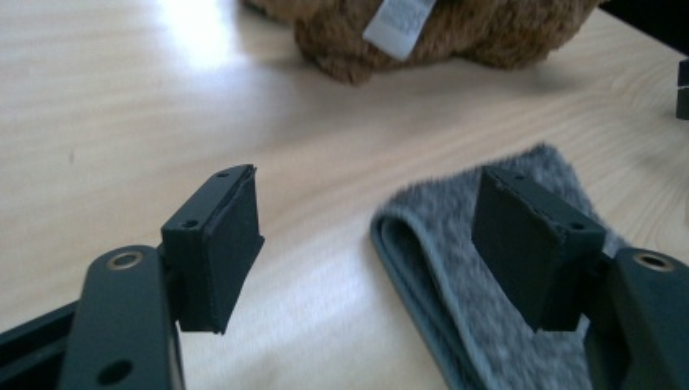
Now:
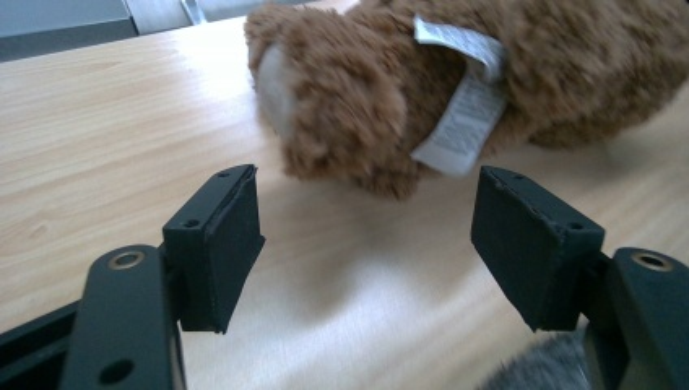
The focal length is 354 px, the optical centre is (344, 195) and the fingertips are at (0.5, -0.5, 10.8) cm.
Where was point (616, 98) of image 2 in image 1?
[537, 7]
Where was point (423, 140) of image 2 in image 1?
[372, 17]
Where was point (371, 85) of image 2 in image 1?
out of view
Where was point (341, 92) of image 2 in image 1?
out of view
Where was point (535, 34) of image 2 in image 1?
out of view
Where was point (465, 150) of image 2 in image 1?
[407, 29]
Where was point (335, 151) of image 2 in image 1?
out of view
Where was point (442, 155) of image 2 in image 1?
[388, 32]
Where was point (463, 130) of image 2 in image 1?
[406, 10]
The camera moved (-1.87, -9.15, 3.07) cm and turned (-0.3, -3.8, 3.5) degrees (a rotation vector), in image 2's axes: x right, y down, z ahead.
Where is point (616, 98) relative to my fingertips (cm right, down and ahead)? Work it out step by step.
In image 1: (537, 7)
Lens distortion: small
Without the rotation = (537, 7) rotated by (0.3, 3.8, -3.5) degrees = (557, -15)
Parallax in y = -15 − 98 = -113 px
Pixels from centre = -15 − 195 = -210 px
Depth = (focal length × move down − pixels from centre × move ahead) ÷ parallax = (354 × (-9.15) − (-210) × 3.07) ÷ (-113) = (-3239.1 − (-644.7)) ÷ (-113) = -2594.4 ÷ (-113) = 23.0 cm
Right of the camera ≈ 17.9 cm
Down from the camera ≈ -6.4 cm
Offset = (right, down, depth) − fingertips = (17.9, -6.4, 23.0) − (0.5, -0.5, 10.8) = (17.4, -5.9, 12.2) cm
Between the fingers? no
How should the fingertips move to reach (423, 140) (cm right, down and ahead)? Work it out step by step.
In image 1: (372, 17)
Lens distortion: small
Without the rotation = (372, 17) rotated by (0.3, 3.8, -3.5) degrees = (385, 11)
Parallax in y = 11 − 140 = -129 px
Pixels from centre = 11 − 195 = -184 px
Depth = (focal length × move down − pixels from centre × move ahead) ÷ parallax = (354 × (-9.15) − (-184) × 3.07) ÷ (-129) = (-3239.1 − (-564.88)) ÷ (-129) = -2674.22 ÷ (-129) = 20.7 cm
Right of the camera = (x − centre x) × depth ÷ focal length = (423 − 344) × 20.7 ÷ 354 = 4.6 cm
Down from the camera = (y − centre y) × depth ÷ focal length = (140 − 195) × 20.7 ÷ 354 = -3.2 cm
Offset = (right, down, depth) − fingertips = (4.6, -3.2, 20.7) − (0.5, -0.5, 10.8) = (4.1, -2.7, 9.9) cm
Between the fingers? no
